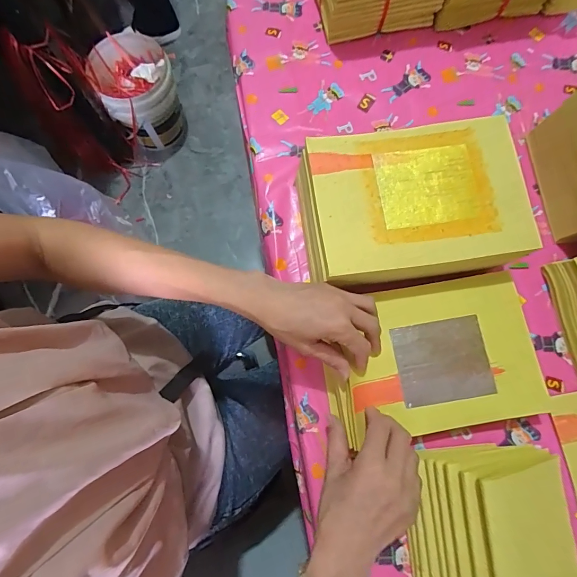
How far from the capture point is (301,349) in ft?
1.179

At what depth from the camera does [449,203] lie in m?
0.390

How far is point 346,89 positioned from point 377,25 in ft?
0.326

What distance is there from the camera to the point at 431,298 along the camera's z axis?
0.420 meters

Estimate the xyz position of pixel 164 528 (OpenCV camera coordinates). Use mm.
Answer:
(-111, 214, 319)

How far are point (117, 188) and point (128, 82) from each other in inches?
13.59

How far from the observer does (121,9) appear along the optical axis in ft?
4.436

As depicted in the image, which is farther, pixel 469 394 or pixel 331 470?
pixel 469 394

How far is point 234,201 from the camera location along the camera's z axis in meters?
1.262

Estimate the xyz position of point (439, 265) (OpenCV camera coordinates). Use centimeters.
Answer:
(16.3, -2.5, 38.7)

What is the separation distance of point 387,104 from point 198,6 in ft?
4.278

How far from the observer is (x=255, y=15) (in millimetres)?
538

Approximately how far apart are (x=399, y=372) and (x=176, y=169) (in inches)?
46.93

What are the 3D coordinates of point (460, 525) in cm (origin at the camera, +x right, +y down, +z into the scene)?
(16.0, 22.0, 33.4)

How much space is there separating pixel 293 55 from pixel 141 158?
3.126ft

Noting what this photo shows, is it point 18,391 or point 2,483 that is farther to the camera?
point 18,391

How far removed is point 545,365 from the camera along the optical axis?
0.434 m

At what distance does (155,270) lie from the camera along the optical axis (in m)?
0.339

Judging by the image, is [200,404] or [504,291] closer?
[504,291]

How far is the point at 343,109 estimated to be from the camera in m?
0.509

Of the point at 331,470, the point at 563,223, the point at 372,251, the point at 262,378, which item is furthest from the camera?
the point at 262,378

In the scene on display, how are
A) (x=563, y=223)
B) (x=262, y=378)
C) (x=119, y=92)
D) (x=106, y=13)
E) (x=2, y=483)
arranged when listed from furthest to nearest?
(x=106, y=13) > (x=119, y=92) > (x=262, y=378) > (x=563, y=223) > (x=2, y=483)

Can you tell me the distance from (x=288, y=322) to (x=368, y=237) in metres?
0.126
